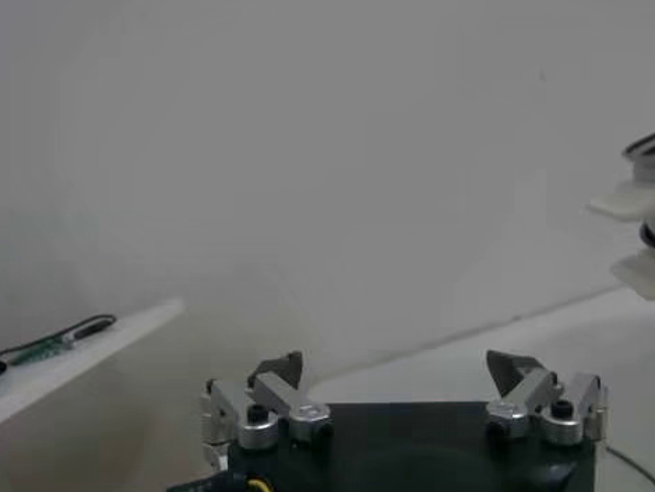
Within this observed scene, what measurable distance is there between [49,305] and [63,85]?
0.36 metres

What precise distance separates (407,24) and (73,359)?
0.57 m

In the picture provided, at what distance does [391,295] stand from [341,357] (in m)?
0.13

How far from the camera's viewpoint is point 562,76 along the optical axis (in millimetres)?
598

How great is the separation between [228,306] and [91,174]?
0.30m

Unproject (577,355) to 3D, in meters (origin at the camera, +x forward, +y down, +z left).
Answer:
(0.501, 0.127, -0.289)

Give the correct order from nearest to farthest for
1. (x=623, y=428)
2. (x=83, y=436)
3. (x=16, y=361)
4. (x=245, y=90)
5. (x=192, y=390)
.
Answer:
(x=623, y=428) < (x=16, y=361) < (x=245, y=90) < (x=192, y=390) < (x=83, y=436)

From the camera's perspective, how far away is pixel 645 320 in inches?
20.27

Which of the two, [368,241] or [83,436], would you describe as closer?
[368,241]

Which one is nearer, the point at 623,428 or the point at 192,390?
the point at 623,428

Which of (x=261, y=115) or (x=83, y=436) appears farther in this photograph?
(x=83, y=436)

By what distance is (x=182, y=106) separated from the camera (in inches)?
27.75

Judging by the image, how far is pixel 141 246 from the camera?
0.76 meters

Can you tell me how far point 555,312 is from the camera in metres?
0.64

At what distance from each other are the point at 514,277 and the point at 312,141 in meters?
0.36

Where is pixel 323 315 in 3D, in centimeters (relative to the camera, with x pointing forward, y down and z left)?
(72.4, 10.8, 0.5)

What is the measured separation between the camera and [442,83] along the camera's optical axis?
0.63 meters

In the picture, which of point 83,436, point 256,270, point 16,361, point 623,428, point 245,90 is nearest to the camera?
point 623,428

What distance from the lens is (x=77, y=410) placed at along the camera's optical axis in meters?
0.84

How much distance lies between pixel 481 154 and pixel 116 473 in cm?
82.8

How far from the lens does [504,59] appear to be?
0.61 metres

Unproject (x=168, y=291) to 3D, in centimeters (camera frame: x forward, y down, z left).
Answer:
(76.6, 7.3, 25.5)

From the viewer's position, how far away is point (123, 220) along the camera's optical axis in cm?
75.7
